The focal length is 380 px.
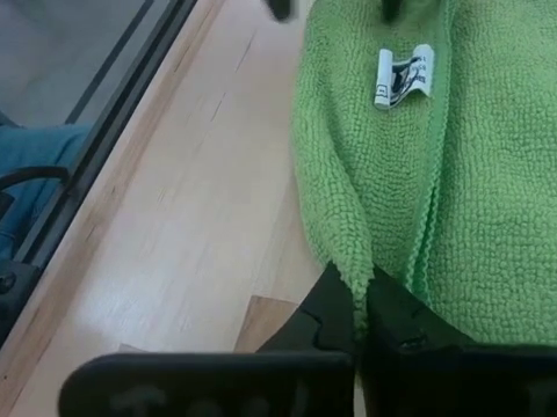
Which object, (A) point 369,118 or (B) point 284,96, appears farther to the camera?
(B) point 284,96

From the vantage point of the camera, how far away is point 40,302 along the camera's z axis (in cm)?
16.0

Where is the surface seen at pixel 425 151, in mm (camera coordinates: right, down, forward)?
(48, -19, 118)

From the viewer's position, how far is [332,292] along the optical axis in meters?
0.082

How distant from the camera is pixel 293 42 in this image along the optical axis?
0.188 metres

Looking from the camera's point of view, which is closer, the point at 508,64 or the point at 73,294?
the point at 508,64

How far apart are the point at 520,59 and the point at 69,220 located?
0.651ft

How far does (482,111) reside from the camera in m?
0.120

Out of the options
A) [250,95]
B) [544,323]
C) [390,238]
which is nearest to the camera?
[544,323]

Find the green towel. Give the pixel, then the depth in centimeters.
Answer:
(349,257), 9.8 centimeters

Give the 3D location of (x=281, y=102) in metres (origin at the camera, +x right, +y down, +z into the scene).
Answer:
(0.002, -0.048, 0.169)

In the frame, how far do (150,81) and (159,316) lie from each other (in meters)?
0.137

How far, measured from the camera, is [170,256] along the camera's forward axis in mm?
147

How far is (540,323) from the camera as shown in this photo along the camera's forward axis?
88 mm

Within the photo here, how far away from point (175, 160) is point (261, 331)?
9.1cm

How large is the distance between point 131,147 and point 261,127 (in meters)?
0.069

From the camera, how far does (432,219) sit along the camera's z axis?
107 millimetres

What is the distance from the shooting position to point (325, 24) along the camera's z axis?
0.158 metres
